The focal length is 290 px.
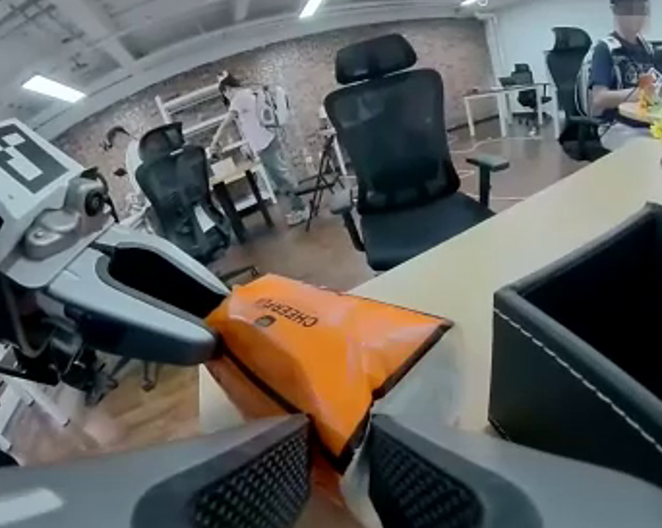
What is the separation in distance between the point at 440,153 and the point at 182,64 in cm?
434.1

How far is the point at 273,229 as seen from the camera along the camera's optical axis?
10.960ft

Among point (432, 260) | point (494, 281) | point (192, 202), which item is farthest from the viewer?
point (192, 202)

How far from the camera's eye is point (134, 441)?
119.2 centimetres

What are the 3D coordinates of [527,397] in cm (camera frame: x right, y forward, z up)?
(7.6, 9.3, -5.2)

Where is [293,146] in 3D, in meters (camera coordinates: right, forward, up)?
(-0.644, 4.725, 1.995)

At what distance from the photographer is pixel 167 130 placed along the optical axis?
1499mm

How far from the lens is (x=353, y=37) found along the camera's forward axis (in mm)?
4251

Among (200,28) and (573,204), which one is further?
(200,28)

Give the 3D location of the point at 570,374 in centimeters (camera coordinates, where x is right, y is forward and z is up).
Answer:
(7.0, 6.7, -3.2)

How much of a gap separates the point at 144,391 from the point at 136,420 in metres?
0.208

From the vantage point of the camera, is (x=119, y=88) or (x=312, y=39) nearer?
(x=119, y=88)

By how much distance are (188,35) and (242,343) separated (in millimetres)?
5278

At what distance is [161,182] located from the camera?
1574 millimetres

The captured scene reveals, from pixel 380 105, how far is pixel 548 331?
129.0 cm

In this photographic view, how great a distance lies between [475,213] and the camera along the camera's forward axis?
40.67 inches

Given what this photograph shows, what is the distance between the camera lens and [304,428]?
0.101 m

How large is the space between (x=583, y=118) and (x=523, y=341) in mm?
2009

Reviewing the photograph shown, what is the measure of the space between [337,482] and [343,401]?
3.4cm

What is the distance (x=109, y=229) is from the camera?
187mm

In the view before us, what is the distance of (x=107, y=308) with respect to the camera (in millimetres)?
134

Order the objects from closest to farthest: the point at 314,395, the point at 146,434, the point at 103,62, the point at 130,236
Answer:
1. the point at 314,395
2. the point at 130,236
3. the point at 146,434
4. the point at 103,62

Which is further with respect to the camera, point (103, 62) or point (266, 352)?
point (103, 62)
